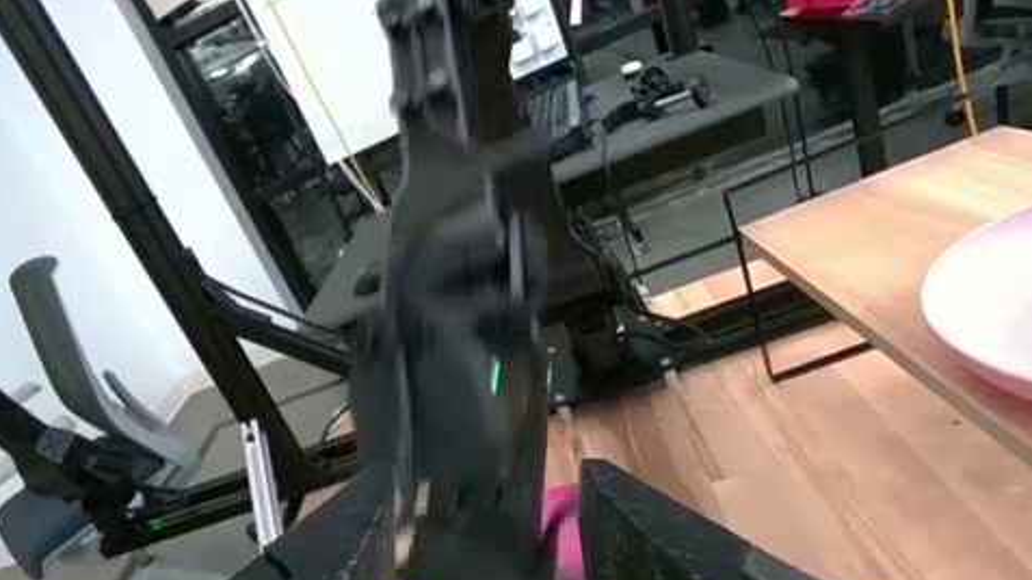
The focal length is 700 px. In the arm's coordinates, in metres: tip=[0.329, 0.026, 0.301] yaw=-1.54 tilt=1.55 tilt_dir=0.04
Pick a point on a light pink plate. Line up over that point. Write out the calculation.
Light pink plate: pixel (1011, 284)
Going straight down, the gripper lands: below the image
Error right in the image ≈ 0.235 m
Error up in the image ≈ 0.226 m
Image right, in the arm's axes = (cos(yaw), sin(yaw)) = (cos(-1.54), sin(-1.54)) = (0.031, -1.000)
Image up, in the arm's axes = (-sin(yaw), cos(yaw)) = (1.000, 0.031)
Move = error right · image right + error up · image up = 0.235 · (0.031, -1.000) + 0.226 · (1.000, 0.031) = (0.233, -0.228) m
New position = tip + move = (0.329, 0.026) + (0.233, -0.228) = (0.562, -0.202) m
Length of the move = √(0.233² + (-0.228)²) = 0.326 m
Already lined up (within 0.02 m)? 0.326 ≥ 0.02, so no
